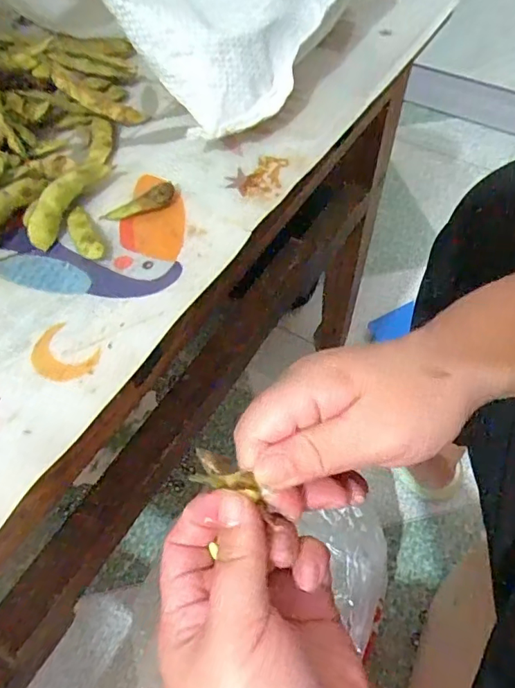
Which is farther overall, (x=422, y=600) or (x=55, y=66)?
(x=422, y=600)

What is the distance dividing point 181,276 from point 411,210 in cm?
89.7

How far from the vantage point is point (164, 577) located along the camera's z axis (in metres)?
0.211

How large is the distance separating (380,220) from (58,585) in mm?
861

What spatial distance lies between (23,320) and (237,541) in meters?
0.136

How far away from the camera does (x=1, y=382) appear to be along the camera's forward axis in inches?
8.47

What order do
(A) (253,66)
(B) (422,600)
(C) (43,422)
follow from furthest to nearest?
(B) (422,600)
(A) (253,66)
(C) (43,422)

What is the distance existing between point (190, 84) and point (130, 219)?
0.303 feet

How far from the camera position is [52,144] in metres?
0.303

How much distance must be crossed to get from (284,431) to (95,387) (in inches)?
3.16

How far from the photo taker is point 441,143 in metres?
1.199

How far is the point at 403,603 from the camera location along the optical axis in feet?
2.080

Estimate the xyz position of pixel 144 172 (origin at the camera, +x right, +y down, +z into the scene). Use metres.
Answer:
(-0.065, -0.098, 0.296)

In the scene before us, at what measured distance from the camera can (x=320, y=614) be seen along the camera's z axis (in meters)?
0.213

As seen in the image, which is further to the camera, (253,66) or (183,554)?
(253,66)

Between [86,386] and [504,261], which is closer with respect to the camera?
[86,386]

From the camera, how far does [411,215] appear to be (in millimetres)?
1027

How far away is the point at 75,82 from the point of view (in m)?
0.305

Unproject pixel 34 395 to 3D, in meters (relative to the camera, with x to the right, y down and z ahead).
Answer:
(-0.091, 0.021, 0.212)

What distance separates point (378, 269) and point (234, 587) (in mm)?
830

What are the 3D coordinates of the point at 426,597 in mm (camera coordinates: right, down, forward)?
(209, 313, 638)

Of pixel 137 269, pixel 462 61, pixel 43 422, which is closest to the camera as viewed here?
pixel 43 422

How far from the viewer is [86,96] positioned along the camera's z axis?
30.6 cm
